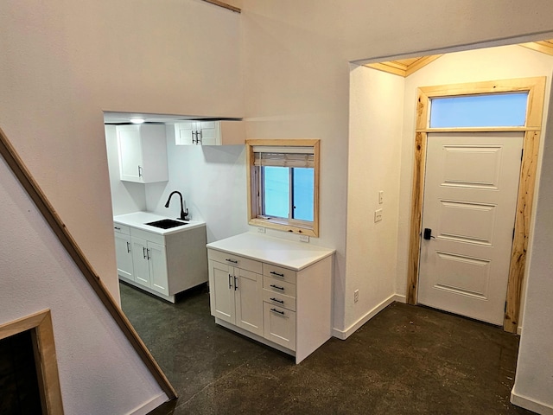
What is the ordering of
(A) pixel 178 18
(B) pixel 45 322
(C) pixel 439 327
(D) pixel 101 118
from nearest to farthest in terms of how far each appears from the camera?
(B) pixel 45 322
(D) pixel 101 118
(A) pixel 178 18
(C) pixel 439 327

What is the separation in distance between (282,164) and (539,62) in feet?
8.02

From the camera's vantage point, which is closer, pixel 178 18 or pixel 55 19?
pixel 55 19

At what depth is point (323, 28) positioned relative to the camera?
130 inches

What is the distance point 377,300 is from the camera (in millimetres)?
4133

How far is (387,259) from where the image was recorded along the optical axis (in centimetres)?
421

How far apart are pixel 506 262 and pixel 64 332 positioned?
150 inches

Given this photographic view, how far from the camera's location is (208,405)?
2.78 meters

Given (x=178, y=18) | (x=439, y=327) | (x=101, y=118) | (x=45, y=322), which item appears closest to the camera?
(x=45, y=322)

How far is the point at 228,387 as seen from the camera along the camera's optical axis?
297 cm

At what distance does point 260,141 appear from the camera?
3.91 m

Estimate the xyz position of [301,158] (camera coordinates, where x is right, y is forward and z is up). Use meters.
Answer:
(0.24, 3.69, 0.48)

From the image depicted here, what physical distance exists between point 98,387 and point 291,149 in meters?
2.53

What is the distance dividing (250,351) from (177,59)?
105 inches

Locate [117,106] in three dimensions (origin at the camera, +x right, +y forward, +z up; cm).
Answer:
(-120, 284, 76)

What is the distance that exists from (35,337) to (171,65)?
226cm

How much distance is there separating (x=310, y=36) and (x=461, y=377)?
3.17 metres

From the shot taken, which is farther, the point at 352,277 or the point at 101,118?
the point at 352,277

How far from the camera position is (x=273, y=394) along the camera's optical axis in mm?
2891

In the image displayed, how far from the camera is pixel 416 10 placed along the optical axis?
2.79 metres

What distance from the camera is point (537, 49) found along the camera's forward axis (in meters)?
3.25

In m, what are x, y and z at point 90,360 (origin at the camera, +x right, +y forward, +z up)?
(-1.17, 2.38, -0.97)

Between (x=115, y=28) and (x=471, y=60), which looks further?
(x=471, y=60)
